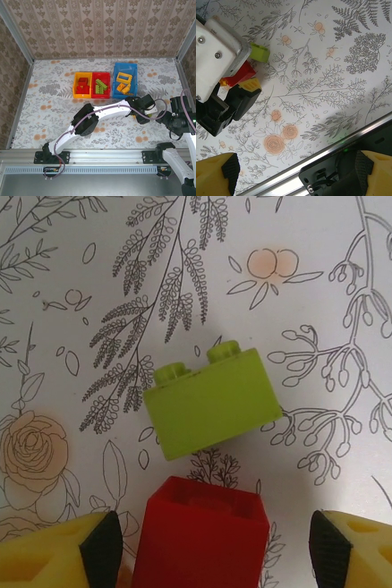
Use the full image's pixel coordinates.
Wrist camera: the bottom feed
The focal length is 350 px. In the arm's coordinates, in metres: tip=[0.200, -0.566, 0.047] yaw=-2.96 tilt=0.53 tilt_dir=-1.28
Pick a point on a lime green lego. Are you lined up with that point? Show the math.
Lime green lego: pixel (208, 403)
Going straight down, the gripper lands at: (216, 527)
Gap right in the picture ≈ -0.001 m
Gap up in the picture ≈ 0.034 m
Picture right, in the arm's axes = (cos(yaw), sin(yaw)) = (cos(-2.96), sin(-2.96)) = (-0.984, -0.181)
Picture up, in the arm's axes = (-sin(yaw), cos(yaw)) = (0.181, -0.984)
Move = gap right × picture right + gap up × picture up = -0.001 × (-0.984, -0.181) + 0.034 × (0.181, -0.984) = (0.007, -0.033) m
New position = tip + move = (0.200, -0.566) + (0.007, -0.033) = (0.207, -0.599) m
Distance to move = √(0.007² + (-0.033)²) = 0.034 m
Lined up (within 0.02 m)? 0.034 ≥ 0.02, so no
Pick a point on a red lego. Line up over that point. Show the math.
Red lego: pixel (199, 538)
Going straight down, the gripper lands at: (216, 527)
Gap right in the picture ≈ -0.003 m
Gap up in the picture ≈ 0.000 m
Picture right, in the arm's axes = (cos(yaw), sin(yaw)) = (cos(-2.96), sin(-2.96)) = (-0.984, -0.181)
Picture up, in the arm's axes = (-sin(yaw), cos(yaw)) = (0.181, -0.984)
Move = gap right × picture right + gap up × picture up = -0.003 × (-0.984, -0.181) + 0.000 × (0.181, -0.984) = (0.003, 0.001) m
New position = tip + move = (0.200, -0.566) + (0.003, 0.001) = (0.203, -0.565) m
Distance to move = √(0.003² + 0.001²) = 0.003 m
Lined up before moving (within 0.02 m)? 0.003 < 0.02, so yes
